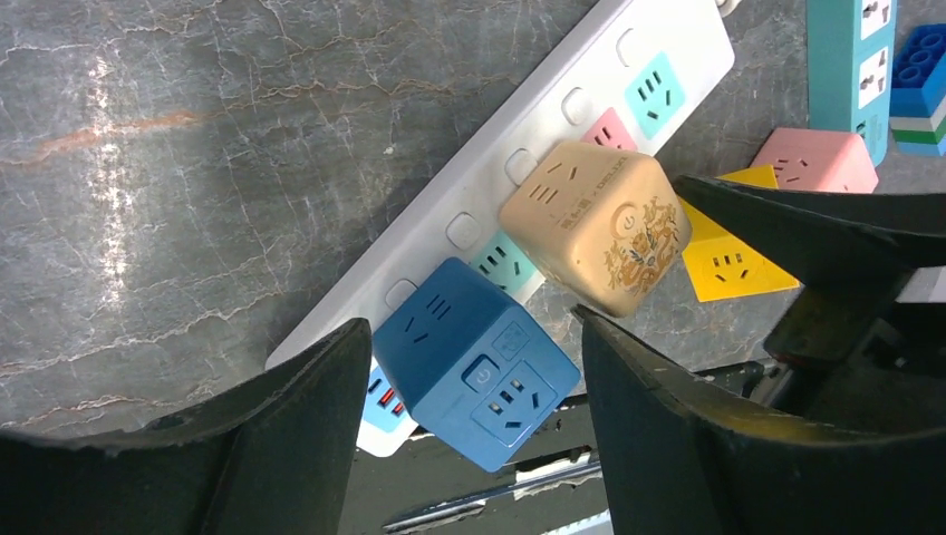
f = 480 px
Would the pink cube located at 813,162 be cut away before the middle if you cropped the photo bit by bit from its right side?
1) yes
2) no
1
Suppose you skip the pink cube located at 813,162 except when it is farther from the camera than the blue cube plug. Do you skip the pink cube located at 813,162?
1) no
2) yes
1
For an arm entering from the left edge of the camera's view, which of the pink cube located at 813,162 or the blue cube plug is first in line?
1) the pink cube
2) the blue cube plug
2
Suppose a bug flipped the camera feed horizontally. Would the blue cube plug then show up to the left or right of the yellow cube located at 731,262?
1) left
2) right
2
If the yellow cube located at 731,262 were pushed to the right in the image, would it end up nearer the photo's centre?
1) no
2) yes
1
